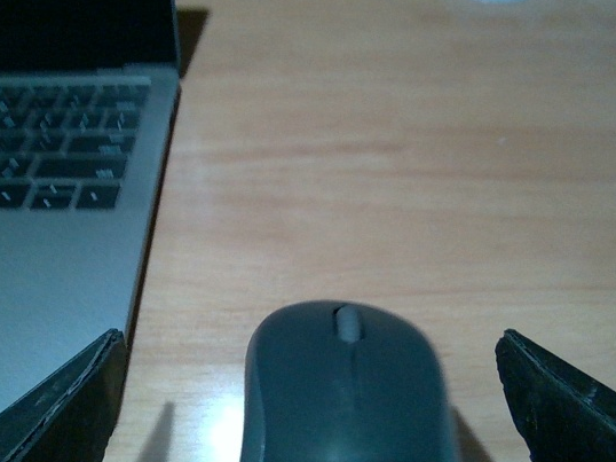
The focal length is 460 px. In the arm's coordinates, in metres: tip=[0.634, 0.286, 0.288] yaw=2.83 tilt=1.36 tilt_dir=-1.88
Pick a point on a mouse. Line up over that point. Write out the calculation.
Mouse: at (347, 413)
Spot straight below the gripper: (302, 386)
Error right in the image ≈ 0.010 m
Error up in the image ≈ -0.008 m
Image right, in the arm's axes = (cos(yaw), sin(yaw)) = (cos(2.83), sin(2.83)) = (-0.952, 0.307)
Image up, in the arm's axes = (-sin(yaw), cos(yaw)) = (-0.307, -0.952)
Move = error right × image right + error up × image up = 0.010 × (-0.952, 0.307) + (-0.008) × (-0.307, -0.952) = (-0.007, 0.011) m
New position = tip + move = (0.634, 0.286) + (-0.007, 0.011) = (0.627, 0.297) m
Distance to move = √((-0.007)² + 0.011²) = 0.013 m
Lined up before the move (within 0.02 m)? 0.013 < 0.02, so yes
